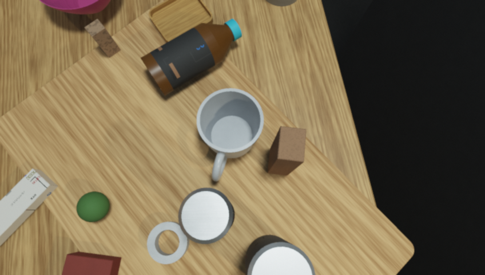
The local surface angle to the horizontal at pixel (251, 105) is 86 deg.
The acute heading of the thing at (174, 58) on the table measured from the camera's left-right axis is 34 deg.
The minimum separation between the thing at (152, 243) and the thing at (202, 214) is 1.8cm.
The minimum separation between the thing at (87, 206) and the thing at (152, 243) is 6.4cm.
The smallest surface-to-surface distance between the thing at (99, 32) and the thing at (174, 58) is 5.9cm.
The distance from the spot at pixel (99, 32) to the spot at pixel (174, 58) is 11.6cm.
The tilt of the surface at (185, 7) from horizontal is 0 deg.
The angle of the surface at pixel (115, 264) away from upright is 0 deg.
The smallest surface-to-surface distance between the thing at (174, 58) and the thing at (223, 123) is 6.1cm.
